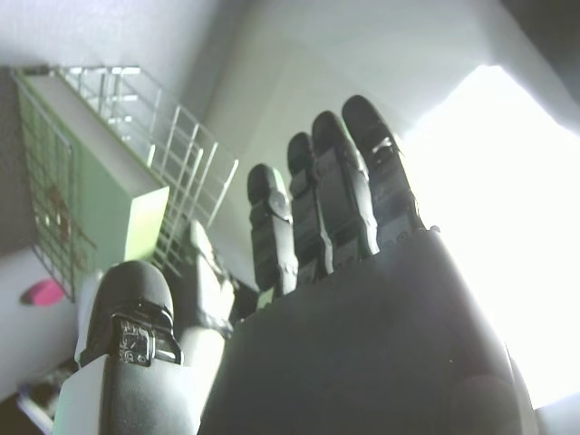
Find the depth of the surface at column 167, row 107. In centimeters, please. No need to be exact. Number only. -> 37
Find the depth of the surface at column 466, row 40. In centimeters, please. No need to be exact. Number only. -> 34
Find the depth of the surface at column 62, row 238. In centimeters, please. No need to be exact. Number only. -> 30
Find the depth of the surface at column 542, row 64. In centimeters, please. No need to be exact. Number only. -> 33
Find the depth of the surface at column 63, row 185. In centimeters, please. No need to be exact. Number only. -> 25
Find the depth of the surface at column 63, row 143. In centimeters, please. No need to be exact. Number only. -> 22
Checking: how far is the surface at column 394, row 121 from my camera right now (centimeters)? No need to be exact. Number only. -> 39
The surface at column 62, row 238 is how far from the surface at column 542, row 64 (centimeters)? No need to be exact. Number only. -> 56
